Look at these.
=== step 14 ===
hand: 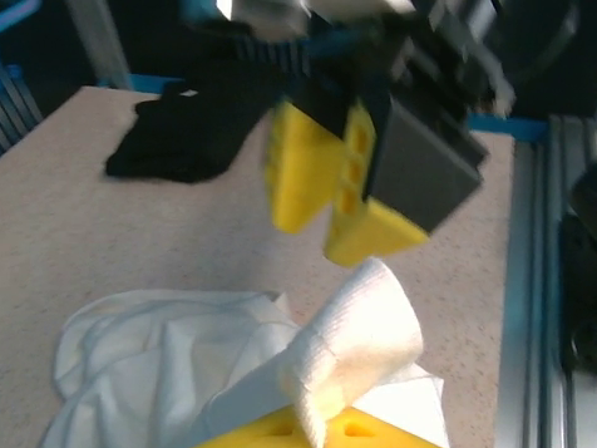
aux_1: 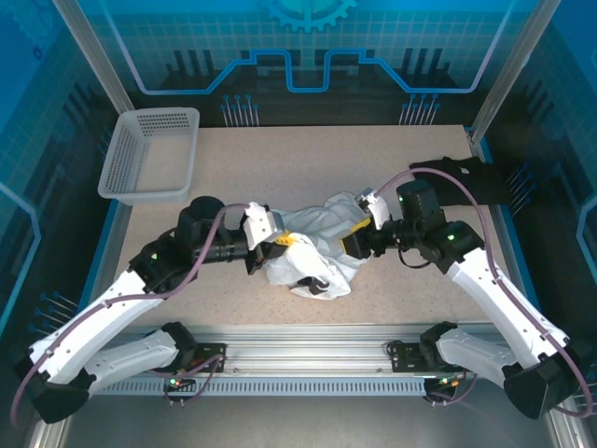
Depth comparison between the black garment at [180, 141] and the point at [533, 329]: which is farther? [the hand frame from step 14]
black garment at [180, 141]
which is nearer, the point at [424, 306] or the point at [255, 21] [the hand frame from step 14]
point at [255, 21]
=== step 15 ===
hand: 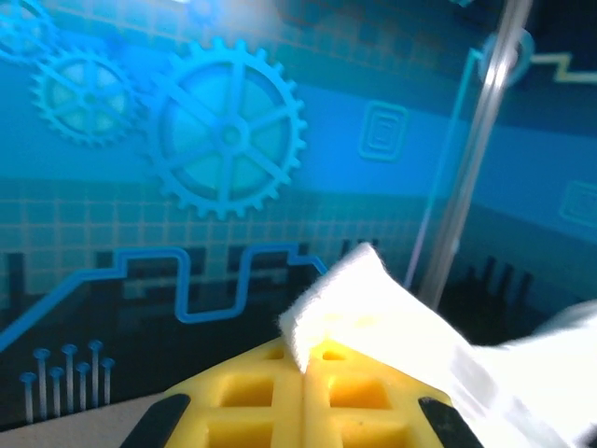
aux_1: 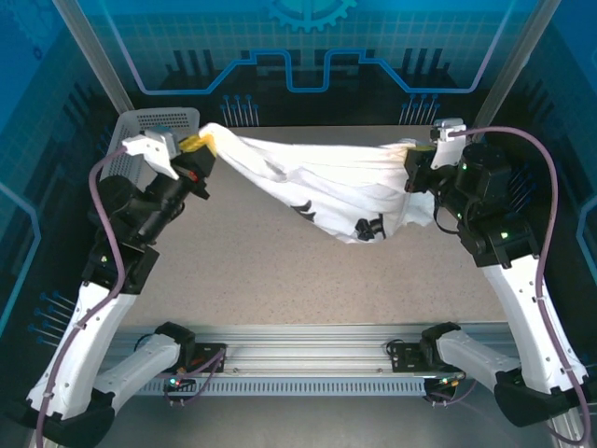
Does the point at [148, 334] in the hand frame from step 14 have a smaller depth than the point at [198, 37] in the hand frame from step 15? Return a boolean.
true
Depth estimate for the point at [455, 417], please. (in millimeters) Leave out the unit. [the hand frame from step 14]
390
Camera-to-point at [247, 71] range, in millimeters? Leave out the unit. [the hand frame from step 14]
741
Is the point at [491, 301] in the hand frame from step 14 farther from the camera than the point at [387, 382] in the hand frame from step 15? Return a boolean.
true
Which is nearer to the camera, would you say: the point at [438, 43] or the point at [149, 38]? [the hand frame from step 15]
point at [149, 38]
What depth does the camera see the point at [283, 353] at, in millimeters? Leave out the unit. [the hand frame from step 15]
80
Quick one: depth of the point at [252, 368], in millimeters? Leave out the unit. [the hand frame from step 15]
73
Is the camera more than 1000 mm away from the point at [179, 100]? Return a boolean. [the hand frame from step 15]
false
